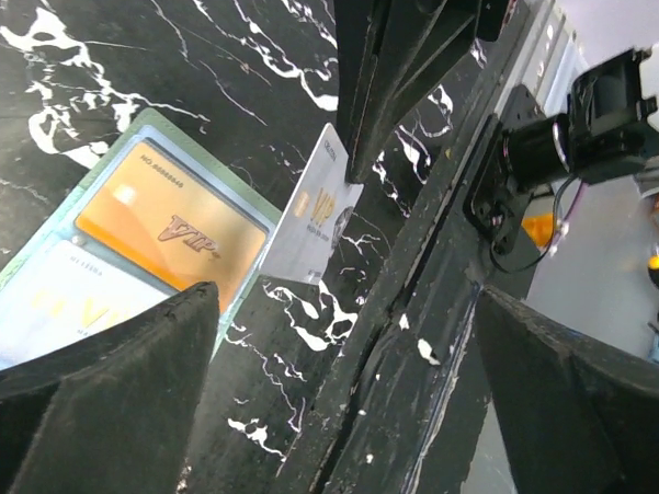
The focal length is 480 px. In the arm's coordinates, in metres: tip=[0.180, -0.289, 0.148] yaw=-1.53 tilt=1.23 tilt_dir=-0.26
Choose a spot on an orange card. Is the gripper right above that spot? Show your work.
Orange card: pixel (156, 215)
Spot straight below the gripper: (183, 317)
Offset right in the picture ≈ -0.022 m
Offset up in the picture ≈ 0.050 m
Picture right, in the arm's axes = (cos(yaw), sin(yaw)) = (cos(-1.53), sin(-1.53)) = (0.041, -0.999)
Picture up, in the arm's axes = (-sin(yaw), cos(yaw)) = (0.999, 0.041)
Move = offset right × picture right + offset up × picture up = -0.022 × (0.041, -0.999) + 0.050 × (0.999, 0.041) = (0.049, 0.024) m
New position = tip + move = (0.180, -0.289) + (0.049, 0.024) = (0.229, -0.265) m
Length of the move = √(0.049² + 0.024²) = 0.055 m
Lined up (within 0.02 m)? 0.055 ≥ 0.02, so no
